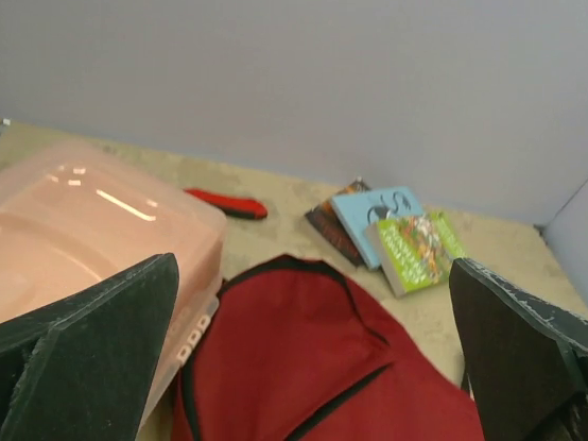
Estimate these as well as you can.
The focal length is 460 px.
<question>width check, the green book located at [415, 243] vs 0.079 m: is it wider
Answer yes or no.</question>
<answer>yes</answer>
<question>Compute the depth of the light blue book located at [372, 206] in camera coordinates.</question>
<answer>around 87 cm</answer>
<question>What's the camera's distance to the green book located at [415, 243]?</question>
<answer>around 82 cm</answer>
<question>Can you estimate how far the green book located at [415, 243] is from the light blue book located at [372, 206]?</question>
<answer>around 11 cm</answer>
